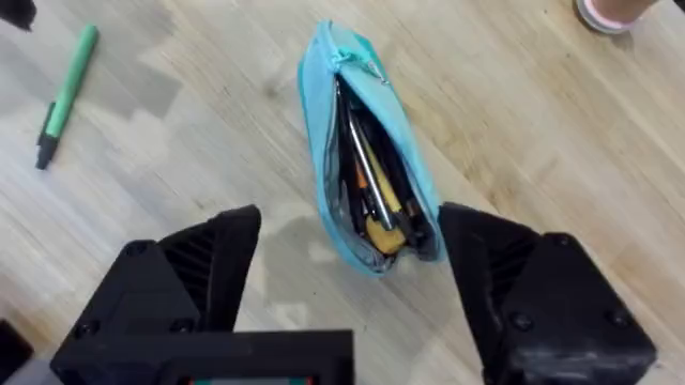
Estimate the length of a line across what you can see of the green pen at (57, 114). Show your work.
Physical size ~ 14.3 cm
Endpoints: (37, 167), (93, 25)
Size in pixels = sqrt((93 - 37)**2 + (167 - 25)**2) = 153 px
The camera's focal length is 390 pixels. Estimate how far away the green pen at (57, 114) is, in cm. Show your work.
Depth = focal length * physical size / size in pixels = 390 * 14.3 / 153 = 36.5 cm
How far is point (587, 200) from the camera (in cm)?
41.7
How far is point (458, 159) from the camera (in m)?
0.406
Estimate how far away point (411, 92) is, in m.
0.405
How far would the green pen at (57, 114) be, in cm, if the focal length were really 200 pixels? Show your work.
Depth = focal length * physical size / size in pixels = 200 * 14.3 / 153 = 18.7 cm
